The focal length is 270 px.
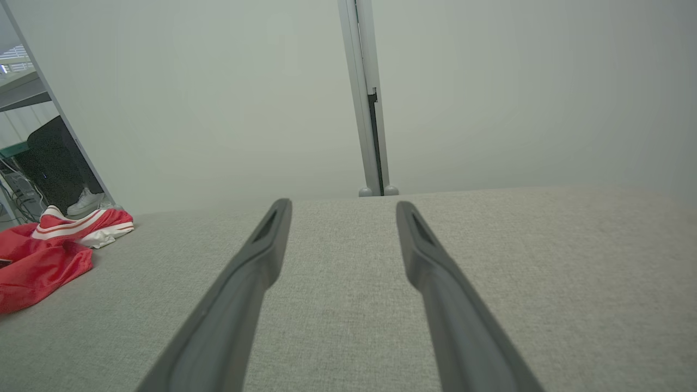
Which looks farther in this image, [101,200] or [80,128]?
[101,200]

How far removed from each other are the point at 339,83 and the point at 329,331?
1.778 ft

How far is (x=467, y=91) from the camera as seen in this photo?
57.0 cm

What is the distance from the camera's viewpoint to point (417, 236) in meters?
0.085

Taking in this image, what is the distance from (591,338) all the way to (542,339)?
0.111 feet

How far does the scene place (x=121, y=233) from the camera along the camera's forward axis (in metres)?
0.463

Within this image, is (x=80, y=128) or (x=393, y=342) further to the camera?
(x=80, y=128)

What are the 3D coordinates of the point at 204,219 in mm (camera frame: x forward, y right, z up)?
(474, -254, -46)

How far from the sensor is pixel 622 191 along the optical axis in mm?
336

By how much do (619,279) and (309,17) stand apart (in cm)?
65.1

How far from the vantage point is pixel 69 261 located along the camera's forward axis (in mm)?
379

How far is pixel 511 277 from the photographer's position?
23.9cm

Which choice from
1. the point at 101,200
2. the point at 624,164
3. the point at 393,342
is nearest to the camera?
the point at 393,342

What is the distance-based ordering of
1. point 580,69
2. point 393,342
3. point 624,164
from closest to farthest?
point 393,342
point 580,69
point 624,164

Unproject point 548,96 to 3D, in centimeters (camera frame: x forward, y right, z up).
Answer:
(54.0, 41.9, 20.3)

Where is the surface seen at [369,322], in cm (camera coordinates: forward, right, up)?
(22.2, 1.9, -10.8)

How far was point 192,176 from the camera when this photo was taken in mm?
837

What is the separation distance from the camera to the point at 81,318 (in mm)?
282

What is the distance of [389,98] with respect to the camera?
2.002 ft

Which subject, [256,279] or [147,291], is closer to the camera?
[256,279]

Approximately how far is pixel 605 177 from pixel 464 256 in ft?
1.886

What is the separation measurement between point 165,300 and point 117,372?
3.01 inches

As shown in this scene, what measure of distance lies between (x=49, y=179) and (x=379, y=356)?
222.5cm
